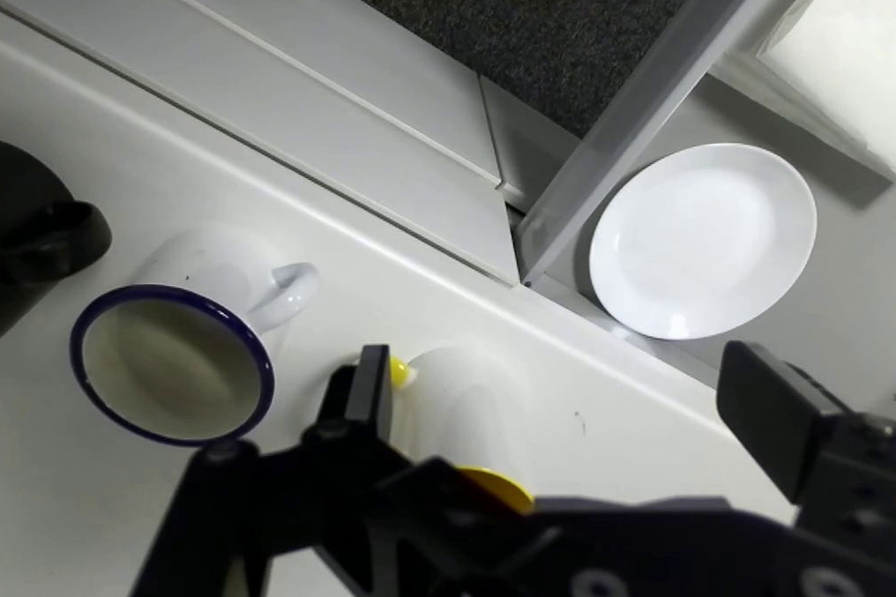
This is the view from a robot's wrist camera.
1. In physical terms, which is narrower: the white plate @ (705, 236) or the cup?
cup
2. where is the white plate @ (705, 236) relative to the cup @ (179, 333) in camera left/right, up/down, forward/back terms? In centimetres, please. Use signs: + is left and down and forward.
(-38.8, -7.2, 18.4)
